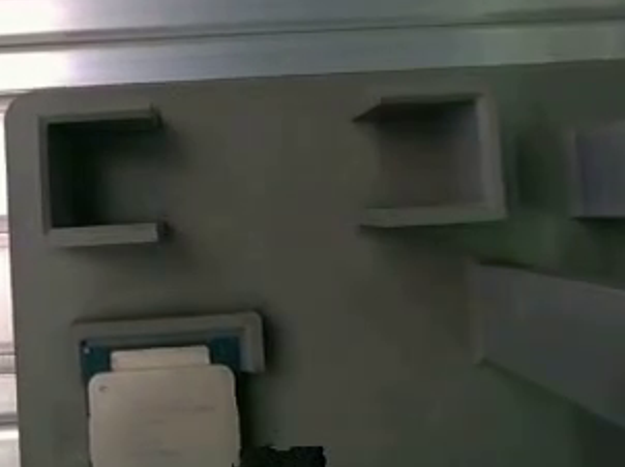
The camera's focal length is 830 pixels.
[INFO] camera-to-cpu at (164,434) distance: 0.239 m
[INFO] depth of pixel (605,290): 0.188 m
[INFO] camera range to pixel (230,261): 0.256 m
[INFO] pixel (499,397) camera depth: 0.271 m
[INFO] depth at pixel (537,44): 0.275 m
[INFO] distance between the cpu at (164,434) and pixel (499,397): 0.106 m
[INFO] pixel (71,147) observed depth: 0.241 m
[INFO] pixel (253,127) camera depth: 0.256 m
